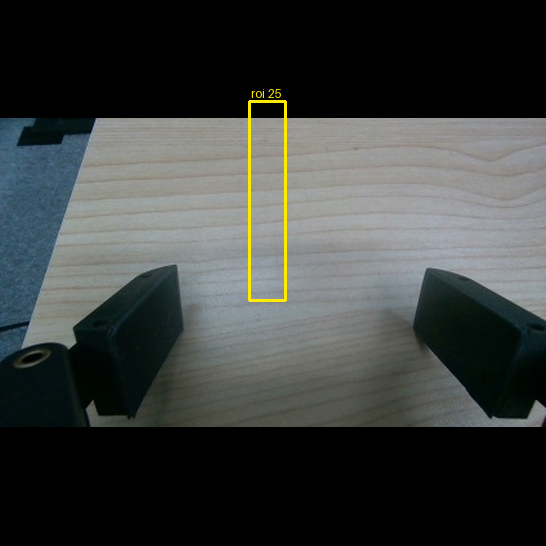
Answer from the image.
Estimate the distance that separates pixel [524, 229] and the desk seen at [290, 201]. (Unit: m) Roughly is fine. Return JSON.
{"result_m": 0.12}
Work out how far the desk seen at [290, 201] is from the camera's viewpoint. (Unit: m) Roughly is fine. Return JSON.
{"result_m": 0.14}
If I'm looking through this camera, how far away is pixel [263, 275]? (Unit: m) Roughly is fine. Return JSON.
{"result_m": 0.13}
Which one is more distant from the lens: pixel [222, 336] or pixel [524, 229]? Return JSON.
{"result": "pixel [524, 229]"}
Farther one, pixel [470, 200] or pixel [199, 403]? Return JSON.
{"result": "pixel [470, 200]"}
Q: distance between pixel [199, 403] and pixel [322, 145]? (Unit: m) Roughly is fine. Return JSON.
{"result_m": 0.15}
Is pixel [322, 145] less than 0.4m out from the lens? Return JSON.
{"result": true}
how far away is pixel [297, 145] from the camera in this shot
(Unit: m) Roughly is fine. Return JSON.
{"result_m": 0.16}
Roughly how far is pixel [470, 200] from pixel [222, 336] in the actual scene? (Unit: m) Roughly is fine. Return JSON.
{"result_m": 0.14}
